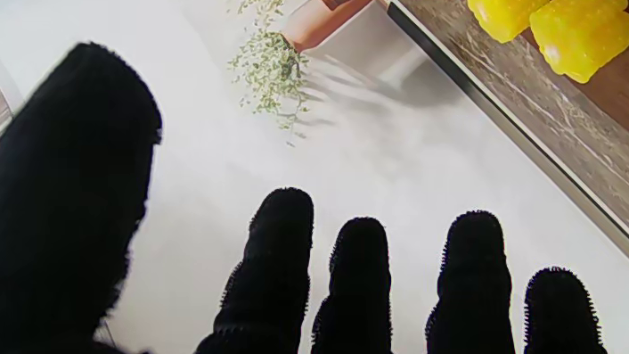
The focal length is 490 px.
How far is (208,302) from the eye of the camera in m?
0.734

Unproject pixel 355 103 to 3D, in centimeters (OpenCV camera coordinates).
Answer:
(6.4, -11.3, 74.7)

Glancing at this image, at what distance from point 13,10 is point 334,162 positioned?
33.20 inches

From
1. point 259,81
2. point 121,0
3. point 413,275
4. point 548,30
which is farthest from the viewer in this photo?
point 121,0

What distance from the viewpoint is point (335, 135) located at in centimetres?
74.4

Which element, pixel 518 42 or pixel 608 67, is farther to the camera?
pixel 518 42

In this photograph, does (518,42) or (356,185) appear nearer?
(518,42)

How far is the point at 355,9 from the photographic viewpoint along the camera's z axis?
0.786m

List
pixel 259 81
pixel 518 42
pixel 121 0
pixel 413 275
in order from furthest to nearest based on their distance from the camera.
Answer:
pixel 121 0, pixel 259 81, pixel 413 275, pixel 518 42

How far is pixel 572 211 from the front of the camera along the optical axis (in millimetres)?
614

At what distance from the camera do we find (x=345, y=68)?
768 millimetres

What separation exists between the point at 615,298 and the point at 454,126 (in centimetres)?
28.8

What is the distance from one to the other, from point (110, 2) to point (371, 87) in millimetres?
594

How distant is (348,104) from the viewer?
750 millimetres

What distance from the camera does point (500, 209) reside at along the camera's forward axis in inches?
25.26

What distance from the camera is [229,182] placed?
0.779m

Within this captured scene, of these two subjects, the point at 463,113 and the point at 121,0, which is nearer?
the point at 463,113

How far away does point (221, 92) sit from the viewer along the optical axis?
2.723ft

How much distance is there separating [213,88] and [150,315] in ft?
1.258

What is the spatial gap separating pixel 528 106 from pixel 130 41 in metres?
0.741

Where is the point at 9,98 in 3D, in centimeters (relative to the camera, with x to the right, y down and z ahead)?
(-62.3, -16.1, 98.3)

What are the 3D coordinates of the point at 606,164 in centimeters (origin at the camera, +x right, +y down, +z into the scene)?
(25.9, -1.1, 43.2)

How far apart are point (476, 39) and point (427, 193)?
0.804 ft
